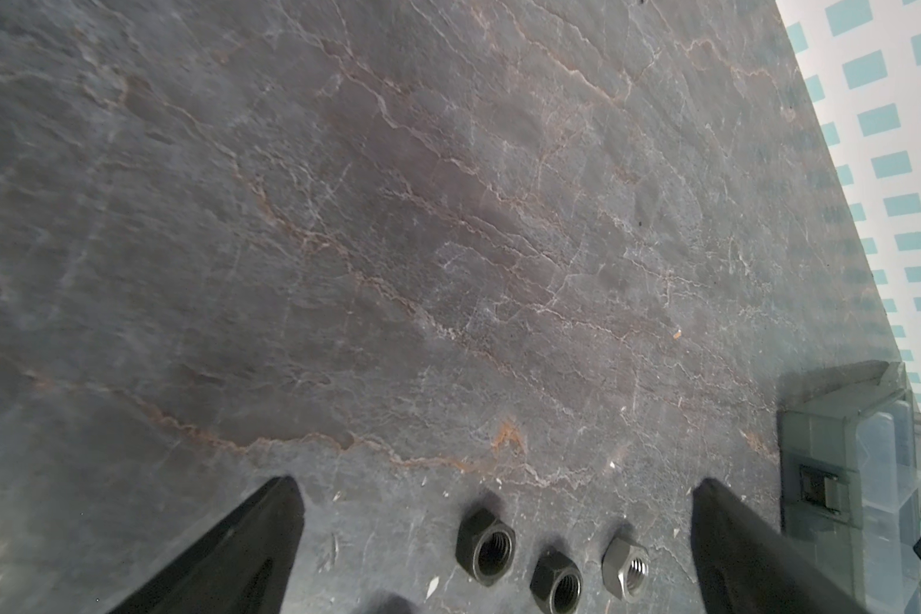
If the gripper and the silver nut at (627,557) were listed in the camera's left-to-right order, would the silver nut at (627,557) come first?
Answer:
no
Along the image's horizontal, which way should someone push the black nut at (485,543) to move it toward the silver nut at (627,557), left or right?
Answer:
right
